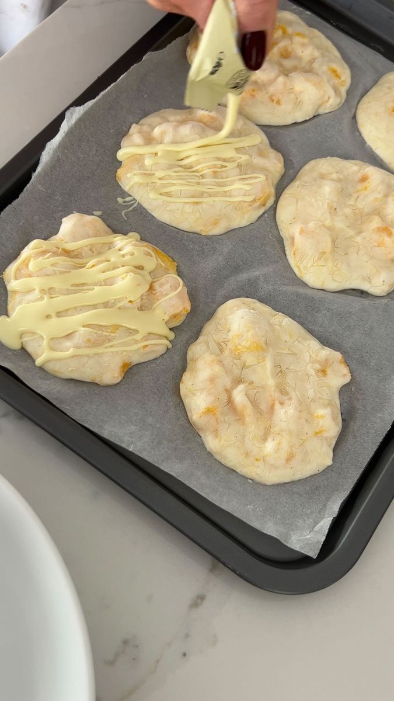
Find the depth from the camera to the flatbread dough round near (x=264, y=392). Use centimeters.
61.7 centimetres.

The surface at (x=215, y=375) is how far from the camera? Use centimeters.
About 61.0 centimetres.

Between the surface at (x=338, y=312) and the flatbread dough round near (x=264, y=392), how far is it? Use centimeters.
Around 8.2 centimetres, point to point.

